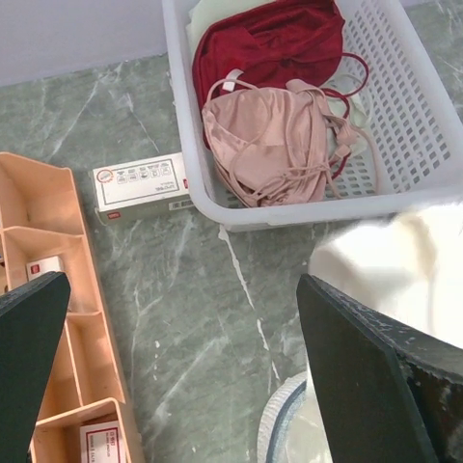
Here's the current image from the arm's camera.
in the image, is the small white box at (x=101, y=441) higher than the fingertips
No.

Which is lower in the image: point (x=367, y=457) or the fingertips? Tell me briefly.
Point (x=367, y=457) is lower in the image.

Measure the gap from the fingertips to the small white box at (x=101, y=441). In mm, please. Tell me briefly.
The small white box at (x=101, y=441) sits 264 millimetres from the gripper's fingertips.

